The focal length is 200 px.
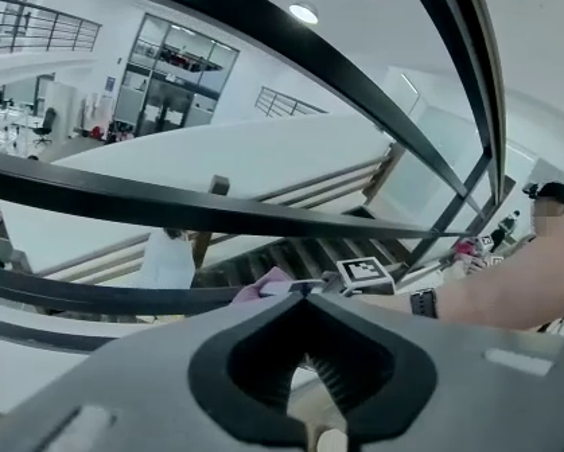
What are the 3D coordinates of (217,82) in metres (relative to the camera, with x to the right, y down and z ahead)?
(-2.312, -4.794, 5.796)

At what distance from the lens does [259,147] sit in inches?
68.34

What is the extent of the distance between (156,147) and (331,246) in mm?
1994

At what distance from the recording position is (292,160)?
1.952 m

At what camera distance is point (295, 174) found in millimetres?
2067

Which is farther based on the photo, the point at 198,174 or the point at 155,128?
the point at 155,128

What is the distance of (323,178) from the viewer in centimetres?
222.8

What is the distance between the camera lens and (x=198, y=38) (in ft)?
15.196

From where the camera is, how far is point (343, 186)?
244.4 centimetres

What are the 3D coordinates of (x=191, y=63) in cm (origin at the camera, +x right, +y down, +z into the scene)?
(-305.8, -510.0, 510.2)

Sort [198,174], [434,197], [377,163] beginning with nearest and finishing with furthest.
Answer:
[198,174] → [377,163] → [434,197]

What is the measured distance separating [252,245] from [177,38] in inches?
273.75

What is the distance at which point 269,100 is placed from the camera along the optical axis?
5597mm

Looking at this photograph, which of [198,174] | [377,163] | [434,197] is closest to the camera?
[198,174]

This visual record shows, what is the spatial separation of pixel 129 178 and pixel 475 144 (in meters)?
5.150

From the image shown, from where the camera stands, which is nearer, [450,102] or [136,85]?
[450,102]

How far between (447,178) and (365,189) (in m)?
2.410

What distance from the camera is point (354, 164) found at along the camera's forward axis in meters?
2.297

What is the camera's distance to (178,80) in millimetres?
5283

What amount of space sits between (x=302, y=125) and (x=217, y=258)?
1.693m

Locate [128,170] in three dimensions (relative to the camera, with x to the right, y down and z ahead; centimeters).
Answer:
(-127.4, -41.9, 144.2)

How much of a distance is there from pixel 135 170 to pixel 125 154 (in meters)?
0.154

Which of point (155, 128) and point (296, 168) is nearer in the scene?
point (296, 168)
